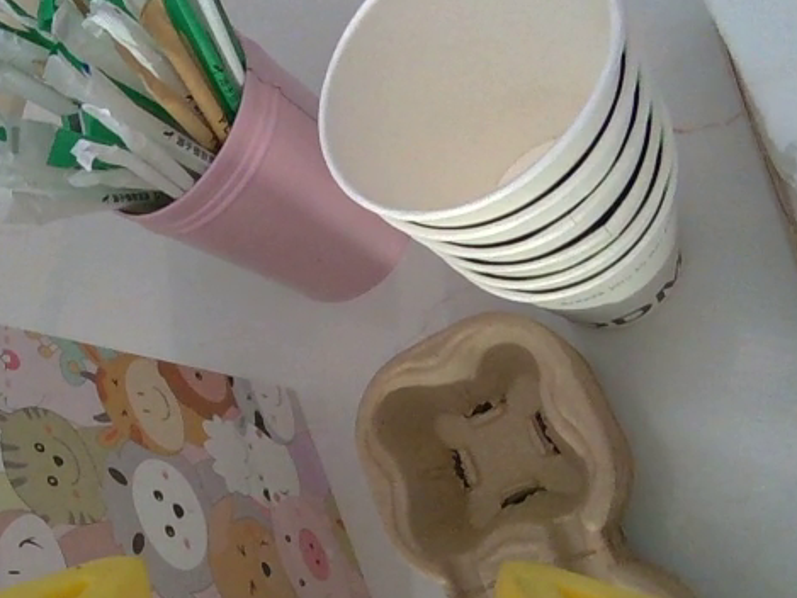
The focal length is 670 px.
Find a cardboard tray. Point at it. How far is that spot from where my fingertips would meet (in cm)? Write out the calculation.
Where the fingertips would meet: pixel (322, 588), depth ≈ 9.4 cm
Cardboard tray: pixel (486, 435), depth ≈ 31.9 cm
Forward = object depth − fingertip depth = 31.9 − 9.4 = 22.5 cm
Right of the fingertips ≈ 8.2 cm
Down from the fingertips ≈ 0.7 cm
Straight-line distance = √(forward² + right² + down²) = √(22.5² + 8.2² + 0.7²) = 24.0 cm
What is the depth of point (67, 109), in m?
0.290
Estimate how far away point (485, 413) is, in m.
0.318
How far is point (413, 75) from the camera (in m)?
0.223
